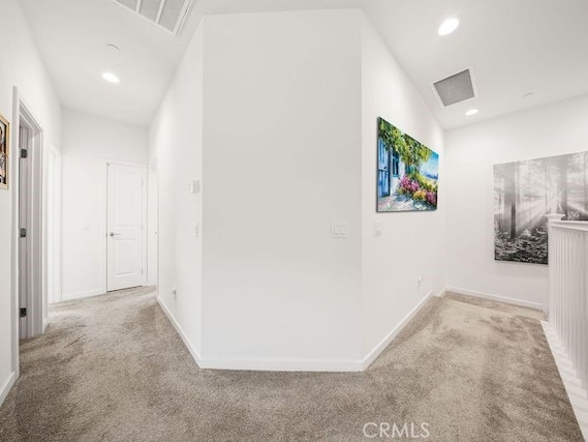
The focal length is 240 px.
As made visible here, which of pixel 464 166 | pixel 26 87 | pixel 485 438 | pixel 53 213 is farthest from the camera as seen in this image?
pixel 464 166

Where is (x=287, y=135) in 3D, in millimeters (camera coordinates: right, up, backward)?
(-48, 660, -1870)

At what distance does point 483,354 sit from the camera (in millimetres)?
2143

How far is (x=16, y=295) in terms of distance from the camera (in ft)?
5.75

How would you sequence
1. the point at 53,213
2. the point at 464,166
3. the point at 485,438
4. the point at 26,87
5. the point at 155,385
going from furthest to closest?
the point at 464,166 → the point at 53,213 → the point at 26,87 → the point at 155,385 → the point at 485,438

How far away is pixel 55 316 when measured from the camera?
2.88m

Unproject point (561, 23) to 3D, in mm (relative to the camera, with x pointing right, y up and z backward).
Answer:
(2137, 1578, -1980)

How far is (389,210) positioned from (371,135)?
2.33 ft

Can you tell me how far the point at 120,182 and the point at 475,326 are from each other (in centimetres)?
530

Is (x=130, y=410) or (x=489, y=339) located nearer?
(x=130, y=410)

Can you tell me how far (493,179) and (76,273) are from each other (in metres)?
6.36

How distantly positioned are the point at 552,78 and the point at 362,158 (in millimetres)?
2656

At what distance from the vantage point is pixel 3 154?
160 cm

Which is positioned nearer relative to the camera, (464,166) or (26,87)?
(26,87)

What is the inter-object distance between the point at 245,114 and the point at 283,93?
1.09ft

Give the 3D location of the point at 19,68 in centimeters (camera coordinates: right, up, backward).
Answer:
(-217, 120, -189)

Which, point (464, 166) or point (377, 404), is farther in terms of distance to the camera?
point (464, 166)

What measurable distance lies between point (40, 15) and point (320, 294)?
3.18 meters

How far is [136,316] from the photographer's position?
291cm

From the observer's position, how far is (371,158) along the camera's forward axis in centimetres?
204

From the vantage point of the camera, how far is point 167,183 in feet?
9.52

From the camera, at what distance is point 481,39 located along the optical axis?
216cm

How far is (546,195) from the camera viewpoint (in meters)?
3.27
